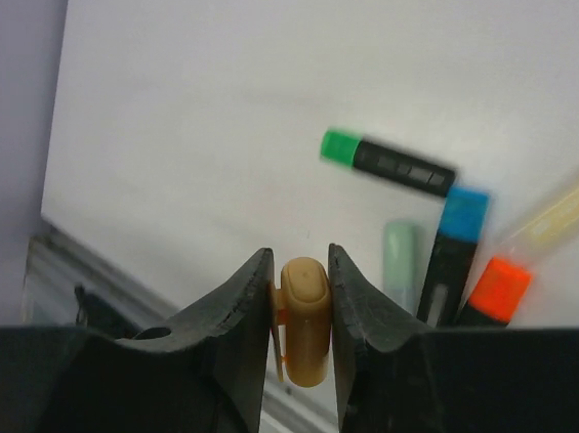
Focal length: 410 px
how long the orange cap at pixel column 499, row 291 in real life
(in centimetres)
My estimate is 4 centimetres.
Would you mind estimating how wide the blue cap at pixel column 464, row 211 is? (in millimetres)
My estimate is 26 millimetres.
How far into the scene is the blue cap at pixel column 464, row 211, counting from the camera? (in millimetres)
Its depth is about 264 millimetres.
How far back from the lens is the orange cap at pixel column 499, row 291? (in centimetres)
About 25 centimetres from the camera.
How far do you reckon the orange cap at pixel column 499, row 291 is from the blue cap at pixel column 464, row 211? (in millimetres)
Around 54 millimetres.
